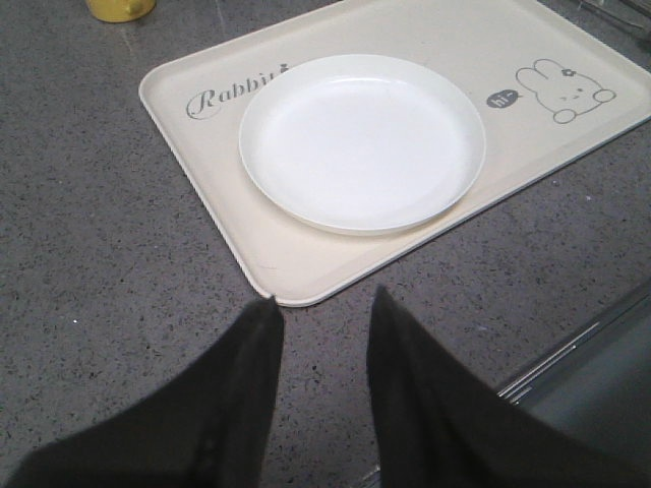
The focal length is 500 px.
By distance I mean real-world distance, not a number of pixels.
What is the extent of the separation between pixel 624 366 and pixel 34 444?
331mm

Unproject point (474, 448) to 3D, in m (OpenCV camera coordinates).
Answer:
(0.019, 0.029, 0.064)

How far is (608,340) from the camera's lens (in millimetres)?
297

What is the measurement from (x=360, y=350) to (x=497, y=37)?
0.335 metres

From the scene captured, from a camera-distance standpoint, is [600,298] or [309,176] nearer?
[600,298]

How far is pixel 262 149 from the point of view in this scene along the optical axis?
0.383 metres

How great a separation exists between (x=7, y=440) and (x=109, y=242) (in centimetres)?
12.9

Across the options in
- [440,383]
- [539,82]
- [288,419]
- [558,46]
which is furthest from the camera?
[558,46]

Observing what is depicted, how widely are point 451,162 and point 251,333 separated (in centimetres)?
30.3

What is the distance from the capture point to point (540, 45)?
461 millimetres

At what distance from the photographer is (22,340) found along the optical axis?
0.993ft

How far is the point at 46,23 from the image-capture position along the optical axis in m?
0.498

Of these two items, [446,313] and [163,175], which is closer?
[446,313]

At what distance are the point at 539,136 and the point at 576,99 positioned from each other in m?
0.061

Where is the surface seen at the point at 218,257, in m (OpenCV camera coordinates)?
(-0.073, 0.024, 0.335)

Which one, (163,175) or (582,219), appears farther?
(163,175)

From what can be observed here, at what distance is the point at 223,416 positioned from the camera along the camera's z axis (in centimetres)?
7.2

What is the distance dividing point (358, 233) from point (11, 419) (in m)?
0.227

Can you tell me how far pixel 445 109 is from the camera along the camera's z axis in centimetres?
40.2

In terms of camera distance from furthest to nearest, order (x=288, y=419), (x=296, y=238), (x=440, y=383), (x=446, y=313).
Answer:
(x=296, y=238) > (x=446, y=313) > (x=288, y=419) > (x=440, y=383)

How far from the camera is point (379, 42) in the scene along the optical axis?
46.9cm

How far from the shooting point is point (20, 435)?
0.888 ft

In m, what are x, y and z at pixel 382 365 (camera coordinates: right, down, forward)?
(0.012, 0.031, 0.108)
